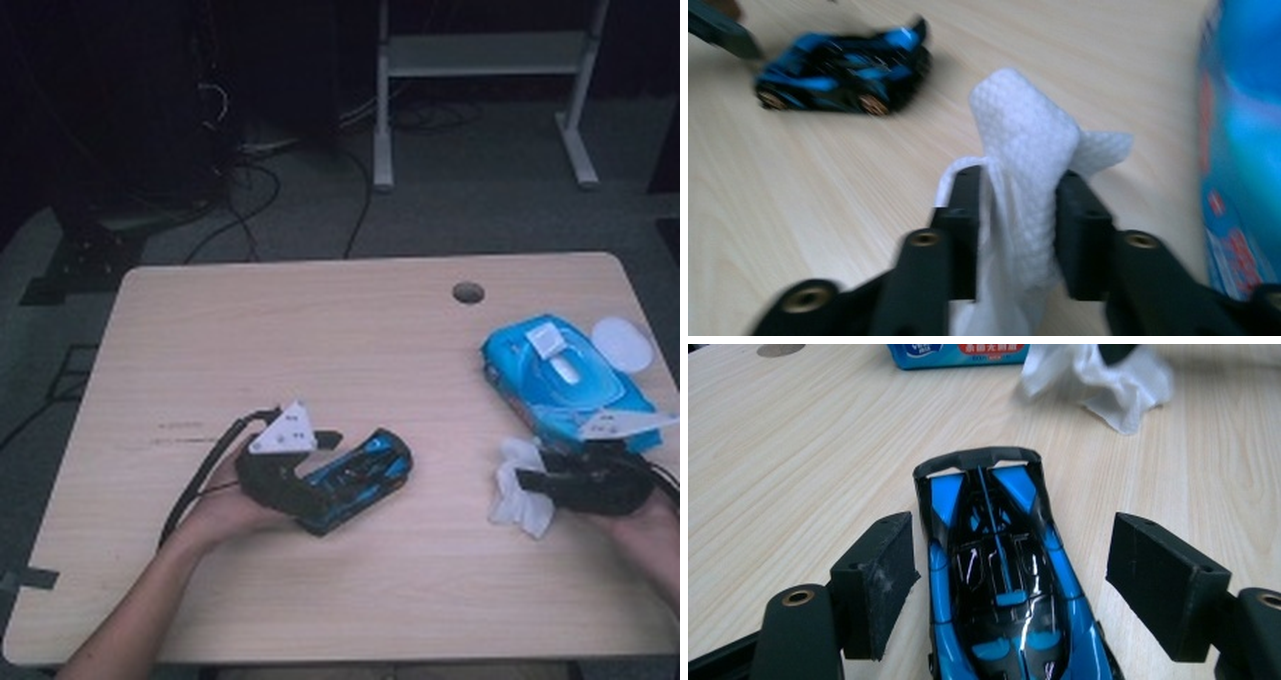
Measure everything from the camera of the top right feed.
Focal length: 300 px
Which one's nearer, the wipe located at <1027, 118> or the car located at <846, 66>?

The wipe.

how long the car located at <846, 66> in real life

0.125 metres.

